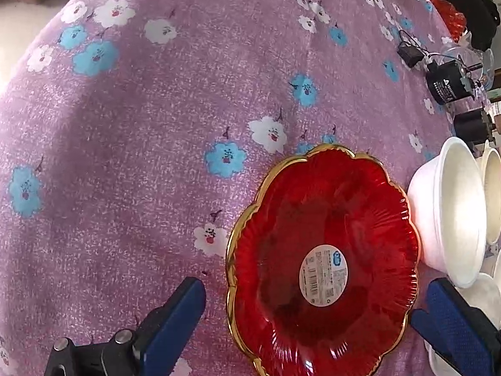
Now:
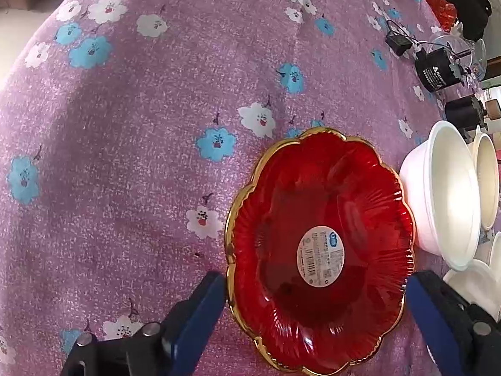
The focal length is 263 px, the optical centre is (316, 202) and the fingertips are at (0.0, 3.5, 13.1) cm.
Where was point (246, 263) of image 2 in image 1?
[247, 283]
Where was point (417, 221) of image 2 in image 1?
[423, 239]
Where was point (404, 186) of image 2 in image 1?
[411, 204]
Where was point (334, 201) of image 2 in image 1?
[340, 220]
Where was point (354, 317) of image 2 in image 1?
[356, 336]
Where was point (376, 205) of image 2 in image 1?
[382, 224]
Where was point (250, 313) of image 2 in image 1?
[250, 334]
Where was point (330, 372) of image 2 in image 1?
out of view
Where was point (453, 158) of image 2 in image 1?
[462, 175]
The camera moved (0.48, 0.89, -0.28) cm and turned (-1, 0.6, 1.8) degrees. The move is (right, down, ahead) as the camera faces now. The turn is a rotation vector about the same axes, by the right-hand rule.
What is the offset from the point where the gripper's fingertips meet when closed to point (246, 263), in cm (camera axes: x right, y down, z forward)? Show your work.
Same point in image 1: (247, 283)
Lens distortion: too large to triangulate
Estimated depth ≈ 12.9 cm
Right of the camera ≈ -3.6 cm
Down from the camera ≈ 3.2 cm
From the fingertips = (right, down, depth) − fingertips = (-3.6, 3.2, 12.9) − (0.0, 3.5, 13.1) = (-3.6, -0.3, -0.2) cm
If I closed now, would that point be between the fingertips? maybe
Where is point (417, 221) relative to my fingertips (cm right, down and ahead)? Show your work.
Same point in image 1: (423, 239)
Lens distortion: too large to triangulate
Estimated depth ≈ 21.3 cm
Right of the camera ≈ 8.6 cm
Down from the camera ≈ 1.6 cm
From the fingertips = (right, down, depth) − fingertips = (8.6, 1.6, 21.3) − (0.0, 3.5, 13.1) = (8.6, -1.9, 8.2) cm
If I closed now, would that point be between the fingertips? no
